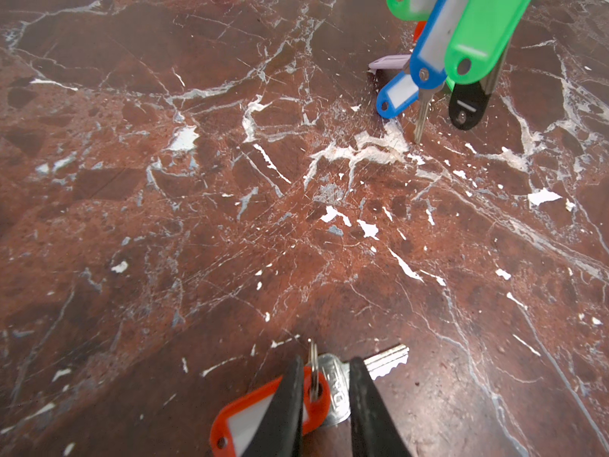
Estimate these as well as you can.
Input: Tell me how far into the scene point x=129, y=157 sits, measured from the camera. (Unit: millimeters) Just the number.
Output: 158
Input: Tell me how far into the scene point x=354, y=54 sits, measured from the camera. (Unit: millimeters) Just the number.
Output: 218
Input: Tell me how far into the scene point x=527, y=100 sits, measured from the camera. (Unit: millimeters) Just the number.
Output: 212
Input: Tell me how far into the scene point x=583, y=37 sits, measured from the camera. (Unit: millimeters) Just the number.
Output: 271
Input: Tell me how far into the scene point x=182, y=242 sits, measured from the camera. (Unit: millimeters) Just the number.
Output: 138
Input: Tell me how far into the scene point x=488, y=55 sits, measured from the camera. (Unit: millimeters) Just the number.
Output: 96
